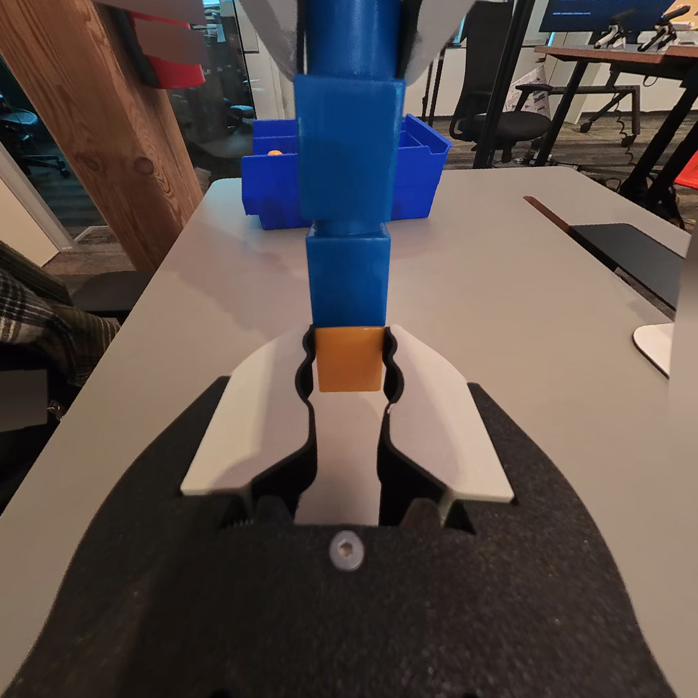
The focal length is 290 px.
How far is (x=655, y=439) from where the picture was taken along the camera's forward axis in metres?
0.221

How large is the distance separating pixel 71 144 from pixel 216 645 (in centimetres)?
84.6

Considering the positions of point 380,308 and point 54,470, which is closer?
point 380,308

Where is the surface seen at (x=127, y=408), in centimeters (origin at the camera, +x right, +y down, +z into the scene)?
(-18.5, 5.0, 24.4)

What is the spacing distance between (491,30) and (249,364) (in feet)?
9.110

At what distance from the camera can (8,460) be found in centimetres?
23.8

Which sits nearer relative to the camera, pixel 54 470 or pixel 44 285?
pixel 54 470

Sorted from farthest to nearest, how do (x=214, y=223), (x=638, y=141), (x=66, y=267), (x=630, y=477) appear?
(x=638, y=141), (x=66, y=267), (x=214, y=223), (x=630, y=477)

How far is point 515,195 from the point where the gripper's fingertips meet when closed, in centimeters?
56.7

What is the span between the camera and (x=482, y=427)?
0.077 m

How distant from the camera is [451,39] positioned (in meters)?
1.319

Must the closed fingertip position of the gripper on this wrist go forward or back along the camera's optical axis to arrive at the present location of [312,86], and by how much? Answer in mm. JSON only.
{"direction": "back", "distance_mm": 63}

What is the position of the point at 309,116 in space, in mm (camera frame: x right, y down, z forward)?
(-11, -67, 85)

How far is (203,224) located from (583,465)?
55.7cm

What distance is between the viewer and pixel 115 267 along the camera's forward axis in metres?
1.771

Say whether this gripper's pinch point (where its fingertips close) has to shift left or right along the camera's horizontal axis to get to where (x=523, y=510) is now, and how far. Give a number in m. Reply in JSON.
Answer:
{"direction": "right", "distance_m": 0.035}

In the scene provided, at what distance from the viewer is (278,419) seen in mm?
79

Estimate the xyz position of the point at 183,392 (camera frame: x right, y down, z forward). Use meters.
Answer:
(-0.143, 0.038, 0.254)

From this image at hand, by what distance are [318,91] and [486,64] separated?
2.646 metres

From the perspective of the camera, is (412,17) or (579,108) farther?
(579,108)

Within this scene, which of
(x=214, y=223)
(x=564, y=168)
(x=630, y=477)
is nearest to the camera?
(x=630, y=477)

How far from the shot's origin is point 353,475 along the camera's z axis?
0.206 meters

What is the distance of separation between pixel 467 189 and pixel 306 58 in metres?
0.574

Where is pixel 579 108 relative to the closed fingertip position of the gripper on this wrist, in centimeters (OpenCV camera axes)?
(318.7, -331.8, 390.2)

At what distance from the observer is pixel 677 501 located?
0.192 m

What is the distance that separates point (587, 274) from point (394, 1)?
40.7cm

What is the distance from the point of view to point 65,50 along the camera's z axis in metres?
0.470
